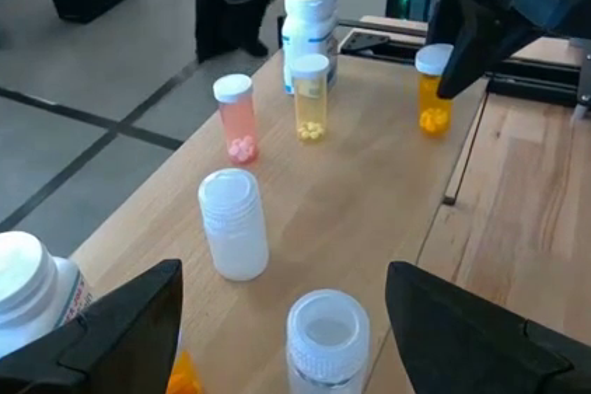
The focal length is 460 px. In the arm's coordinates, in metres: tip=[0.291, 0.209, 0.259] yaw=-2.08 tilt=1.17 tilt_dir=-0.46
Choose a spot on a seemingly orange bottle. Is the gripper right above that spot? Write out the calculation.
Seemingly orange bottle: at (430, 90)
Going straight down, the gripper lands: below the image
Error right in the image ≈ 0.109 m
Error up in the image ≈ 0.229 m
Image right, in the arm's axes = (cos(yaw), sin(yaw)) = (cos(-2.08), sin(-2.08)) = (-0.487, -0.873)
Image up, in the arm's axes = (-sin(yaw), cos(yaw)) = (0.873, -0.487)
Move = error right * image right + error up * image up = 0.109 * (-0.487, -0.873) + 0.229 * (0.873, -0.487) = (0.147, -0.207) m
New position = tip + move = (0.291, 0.209) + (0.147, -0.207) = (0.438, 0.002) m
Distance to move = sqrt(0.147^2 + (-0.207)^2) = 0.254 m
Lined up (within 0.02 m)? 0.254 >= 0.02, so no
